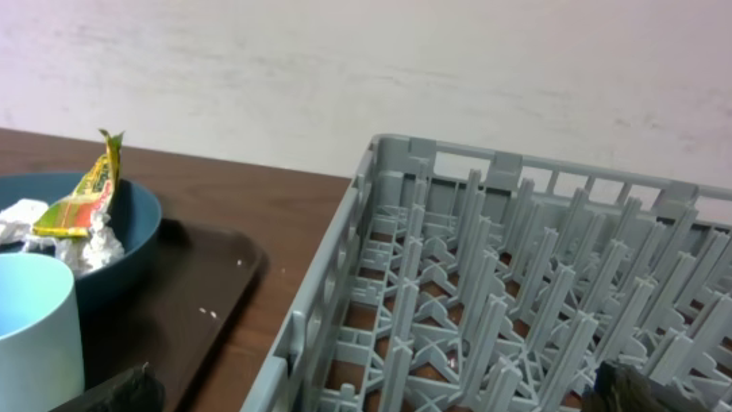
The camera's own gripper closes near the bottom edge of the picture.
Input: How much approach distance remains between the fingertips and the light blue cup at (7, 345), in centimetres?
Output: 8.8 cm.
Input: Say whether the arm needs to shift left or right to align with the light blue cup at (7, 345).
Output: Left.
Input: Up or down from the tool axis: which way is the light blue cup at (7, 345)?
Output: Down.
